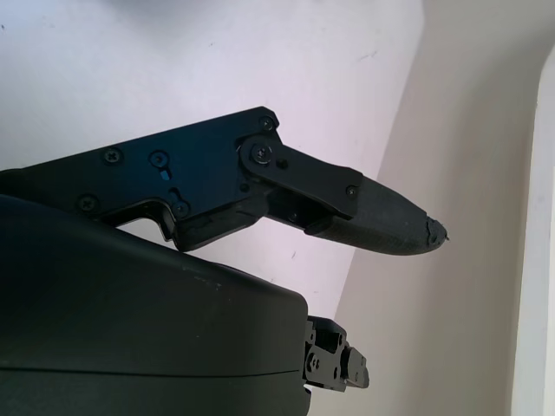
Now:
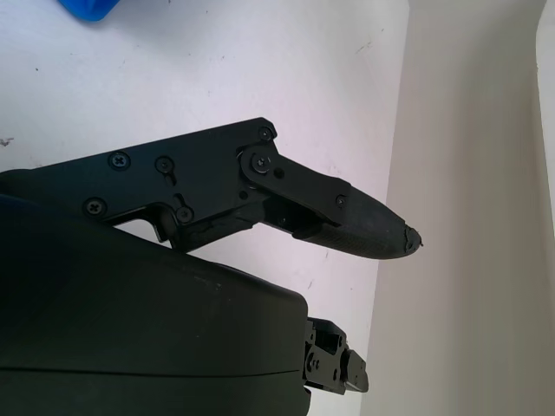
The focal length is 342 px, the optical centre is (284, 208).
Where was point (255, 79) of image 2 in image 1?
[244, 73]
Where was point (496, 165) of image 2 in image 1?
[478, 192]
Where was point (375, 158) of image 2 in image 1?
[362, 167]
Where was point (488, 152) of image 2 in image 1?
[473, 179]
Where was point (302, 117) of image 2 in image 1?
[289, 117]
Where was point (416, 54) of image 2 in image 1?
[422, 70]
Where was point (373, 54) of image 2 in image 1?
[377, 63]
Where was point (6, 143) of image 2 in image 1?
out of view
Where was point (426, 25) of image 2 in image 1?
[437, 43]
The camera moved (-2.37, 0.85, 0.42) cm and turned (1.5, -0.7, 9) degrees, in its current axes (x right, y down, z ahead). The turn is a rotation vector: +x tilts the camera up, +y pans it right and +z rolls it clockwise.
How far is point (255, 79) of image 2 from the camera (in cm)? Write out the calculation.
Same point in image 1: (244, 73)
Lens distortion: small
With the camera's turn undone = (244, 73) rotated by (-1.5, 0.7, -9) degrees = (229, 91)
Parallax in x = 229 - 255 = -26 px
Pixels from centre = 229 - 284 = -55 px
Depth = (focal length × move right - pixels from centre × move ahead) / parallax = (342 × (-2.37) - (-55) × 0.42) / (-26) = (-810.54 - (-23.1)) / (-26) = -787.44 / (-26) = 30.3 cm
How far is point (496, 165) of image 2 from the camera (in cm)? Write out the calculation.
Same point in image 1: (478, 192)
Lens distortion: small
With the camera's turn undone = (478, 192) rotated by (-1.5, 0.7, -9) degrees = (479, 170)
Parallax in x = 479 - 496 = -17 px
Pixels from centre = 479 - 284 = 195 px
Depth = (focal length × move right - pixels from centre × move ahead) / parallax = (342 × (-2.37) - 195 × 0.42) / (-17) = (-810.54 - 81.9) / (-17) = -892.44 / (-17) = 52.5 cm
